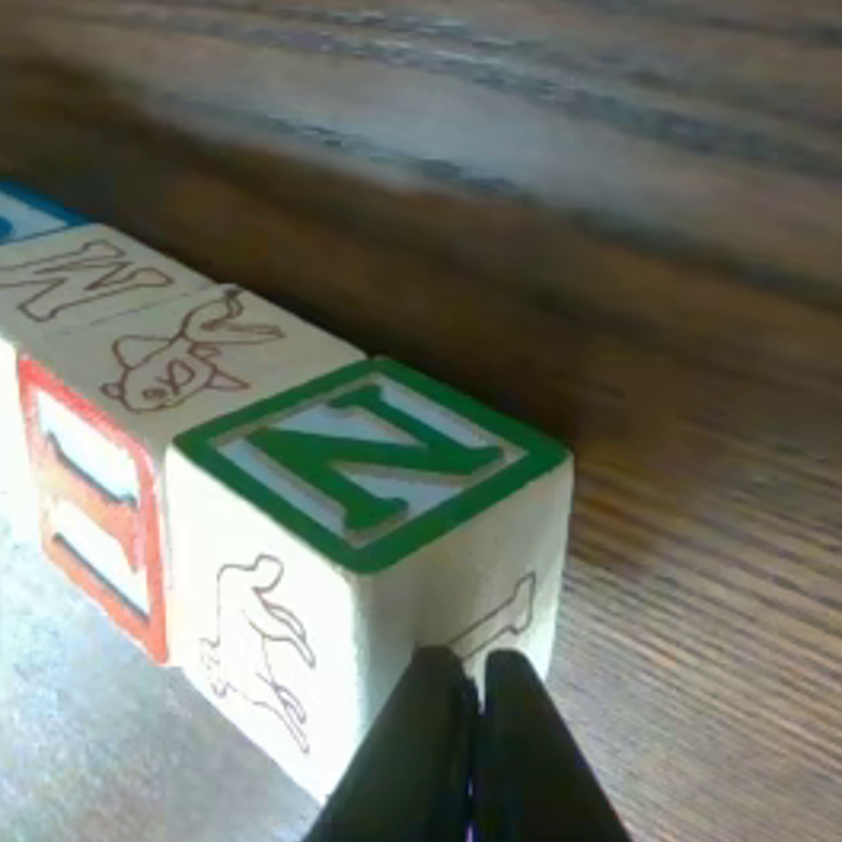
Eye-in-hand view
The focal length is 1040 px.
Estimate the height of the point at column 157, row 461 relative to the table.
It's 3.5 cm up.
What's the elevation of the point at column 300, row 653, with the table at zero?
It's 3.6 cm up.
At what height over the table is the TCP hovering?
The tips are 2.9 cm up.
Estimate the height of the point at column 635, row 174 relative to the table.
It's 0.0 cm up.
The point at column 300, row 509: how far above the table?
It's 3.3 cm up.
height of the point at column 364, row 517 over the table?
Its height is 2.9 cm.
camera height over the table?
The camera is at 8.7 cm.
